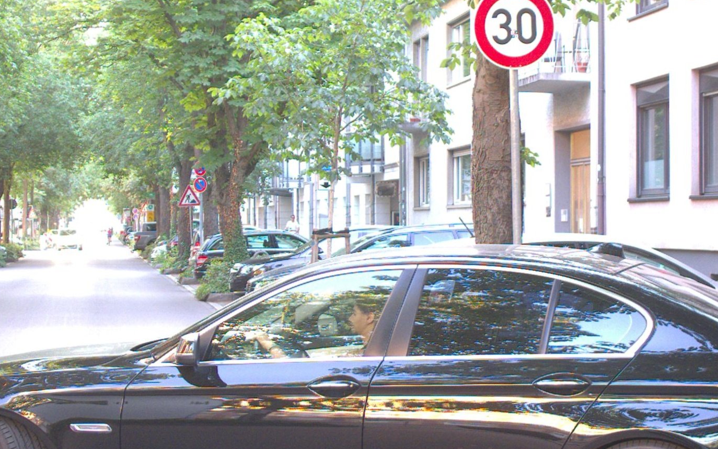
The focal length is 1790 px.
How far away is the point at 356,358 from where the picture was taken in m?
9.29

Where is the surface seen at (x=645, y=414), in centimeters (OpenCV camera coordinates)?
(116, 77, 727)

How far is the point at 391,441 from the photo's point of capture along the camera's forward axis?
7504 millimetres

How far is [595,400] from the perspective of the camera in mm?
7313

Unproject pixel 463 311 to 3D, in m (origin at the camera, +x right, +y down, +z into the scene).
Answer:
(0.47, 0.38, 7.97)

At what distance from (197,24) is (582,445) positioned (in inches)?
1329

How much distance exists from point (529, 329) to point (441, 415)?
20.9 inches

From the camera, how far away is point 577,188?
35.5 meters

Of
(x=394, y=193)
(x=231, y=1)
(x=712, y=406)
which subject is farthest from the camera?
(x=394, y=193)

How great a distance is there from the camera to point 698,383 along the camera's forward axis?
23.9ft

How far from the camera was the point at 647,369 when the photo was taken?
24.3 ft

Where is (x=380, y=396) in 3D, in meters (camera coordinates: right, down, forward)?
(0.09, 0.72, 7.57)

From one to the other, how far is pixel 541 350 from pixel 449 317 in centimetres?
124

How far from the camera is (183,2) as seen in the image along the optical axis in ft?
127

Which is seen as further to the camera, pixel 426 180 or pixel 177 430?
pixel 426 180

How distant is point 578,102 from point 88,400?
27755 millimetres

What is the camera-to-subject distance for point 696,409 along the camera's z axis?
719cm

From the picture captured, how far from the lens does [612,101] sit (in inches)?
1268

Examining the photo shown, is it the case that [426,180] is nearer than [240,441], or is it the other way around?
[240,441]

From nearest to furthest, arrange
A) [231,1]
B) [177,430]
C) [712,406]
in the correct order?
[712,406]
[177,430]
[231,1]

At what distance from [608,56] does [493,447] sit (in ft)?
83.6

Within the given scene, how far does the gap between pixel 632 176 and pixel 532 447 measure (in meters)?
24.1

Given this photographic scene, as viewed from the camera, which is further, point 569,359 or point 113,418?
point 113,418
